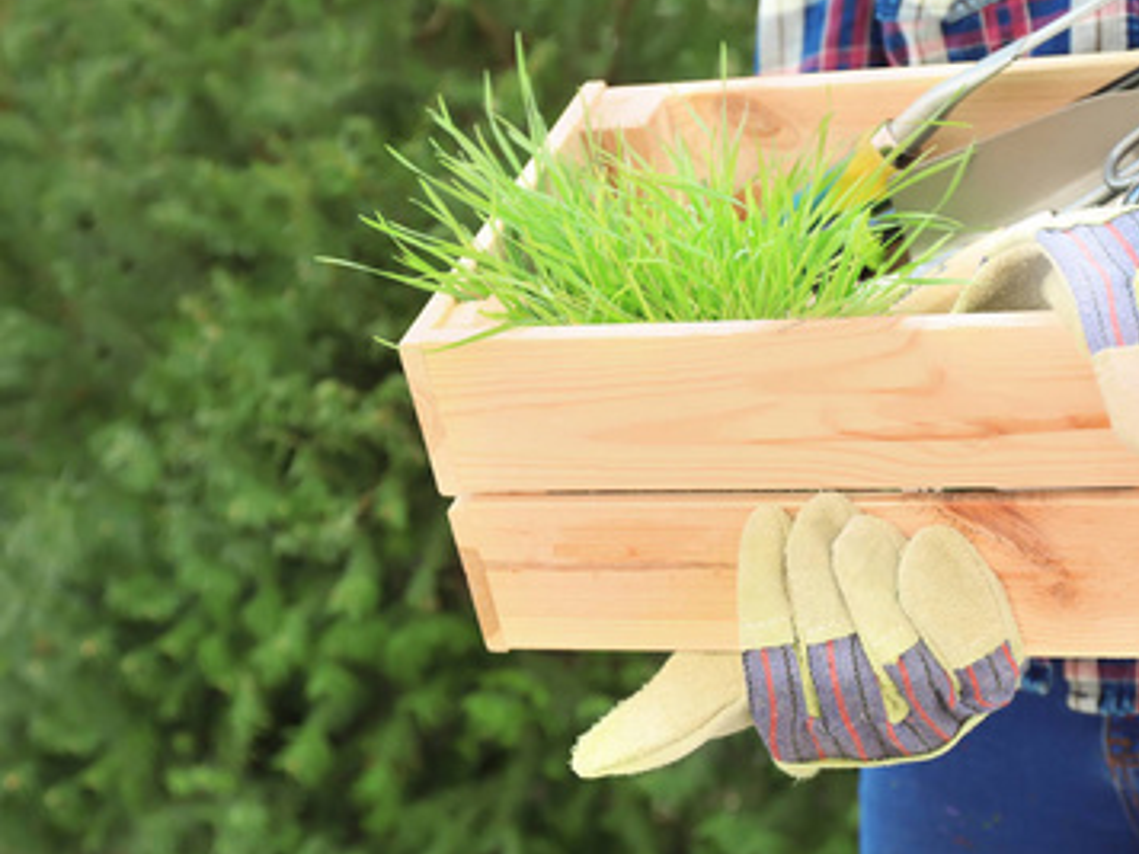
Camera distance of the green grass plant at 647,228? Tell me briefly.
1.127 m or so.

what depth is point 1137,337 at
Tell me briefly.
Approximately 0.983 m.

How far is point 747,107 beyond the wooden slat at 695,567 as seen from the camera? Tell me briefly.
Something like 0.177 m.

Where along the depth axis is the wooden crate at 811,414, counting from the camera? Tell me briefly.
Estimated at 1.066 m.

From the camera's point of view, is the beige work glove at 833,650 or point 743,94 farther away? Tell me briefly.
My answer is point 743,94.

